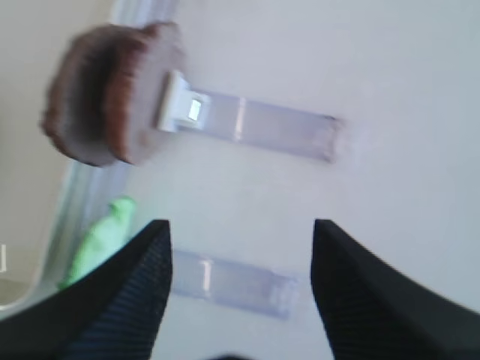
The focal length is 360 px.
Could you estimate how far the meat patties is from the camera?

19.0 cm from the camera.

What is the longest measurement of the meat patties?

Roughly 8.5 cm.

